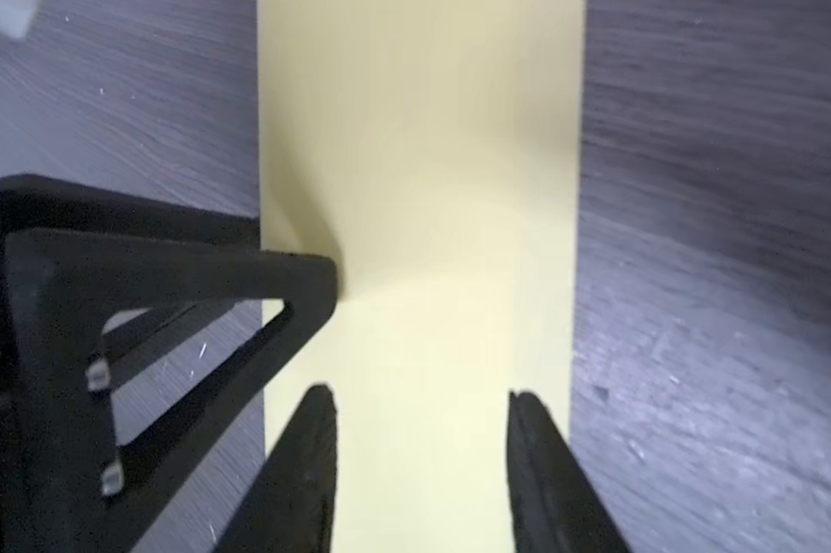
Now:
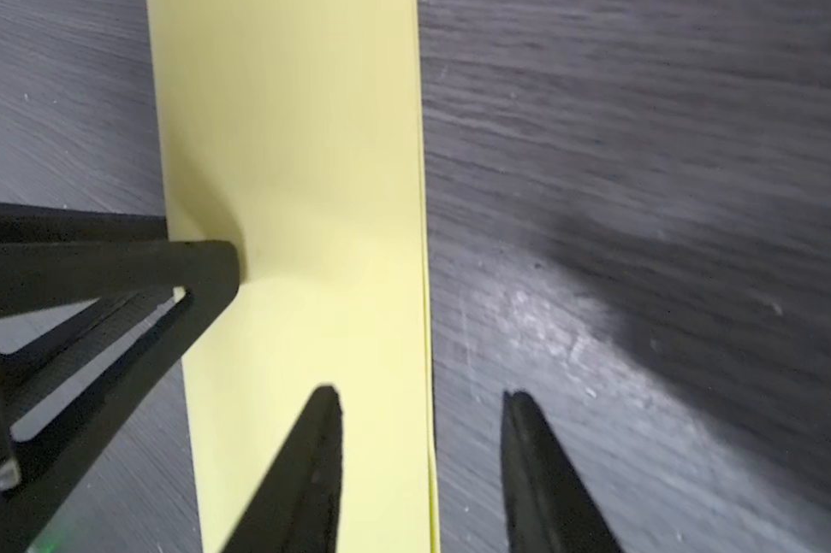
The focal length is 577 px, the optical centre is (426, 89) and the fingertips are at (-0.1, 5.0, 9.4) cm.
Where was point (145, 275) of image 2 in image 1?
[250, 283]
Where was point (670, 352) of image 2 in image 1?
[754, 344]
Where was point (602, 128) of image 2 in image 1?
[696, 142]
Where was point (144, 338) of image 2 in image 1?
[243, 349]
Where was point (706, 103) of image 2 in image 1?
[797, 124]
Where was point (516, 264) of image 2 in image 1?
[606, 261]
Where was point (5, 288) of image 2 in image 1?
[126, 281]
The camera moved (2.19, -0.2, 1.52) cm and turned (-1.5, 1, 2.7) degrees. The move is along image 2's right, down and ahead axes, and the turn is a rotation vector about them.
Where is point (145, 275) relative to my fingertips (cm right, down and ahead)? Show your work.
In image 1: (250, 283)
Lens distortion: small
Without the rotation = (250, 283) rotated by (1.5, -1, -2.7) degrees = (249, 276)
Shift in x = 249 - 145 = 104 px
Pixels from centre = 249 - 426 = -177 px
Depth = (focal length * move right - pixels from centre * move ahead) / shift = (577 * 2.19 - (-177) * 1.52) / 104 = (1263.63 - (-269.04)) / 104 = 1532.67 / 104 = 14.7 cm
Right of the camera: about -7.1 cm
Down from the camera: about 4.4 cm
From the fingertips = (right, down, depth) - fingertips = (-7.1, 4.4, 14.7) - (-0.1, 5.0, 9.4) = (-7.0, -0.6, 5.3) cm
Between the fingers? no
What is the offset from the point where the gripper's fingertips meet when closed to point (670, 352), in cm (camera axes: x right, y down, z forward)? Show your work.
In image 1: (754, 344)
Lens distortion: small
Without the rotation = (754, 344) rotated by (1.5, -1, -2.7) degrees = (748, 309)
Shift in x = 748 - 670 = 78 px
Pixels from centre = 748 - 426 = 322 px
Depth = (focal length * move right - pixels from centre * move ahead) / shift = (577 * 2.19 - 322 * 1.52) / 78 = (1263.63 - 489.44) / 78 = 774.19 / 78 = 9.9 cm
Right of the camera: about 4.2 cm
Down from the camera: about 4.2 cm
From the fingertips = (right, down, depth) - fingertips = (4.2, 4.2, 9.9) - (-0.1, 5.0, 9.4) = (4.3, -0.8, 0.5) cm
Between the fingers? maybe
